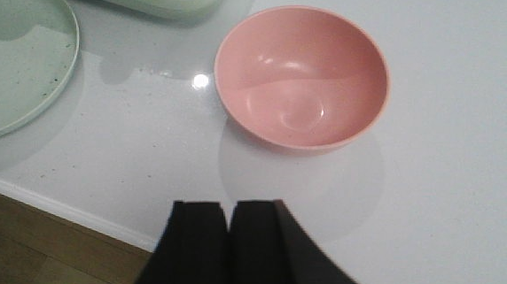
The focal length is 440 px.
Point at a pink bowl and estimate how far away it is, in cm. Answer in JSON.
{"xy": [303, 75], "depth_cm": 38.8}
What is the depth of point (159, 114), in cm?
38.2
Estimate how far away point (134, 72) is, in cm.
40.3
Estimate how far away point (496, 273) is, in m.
0.318
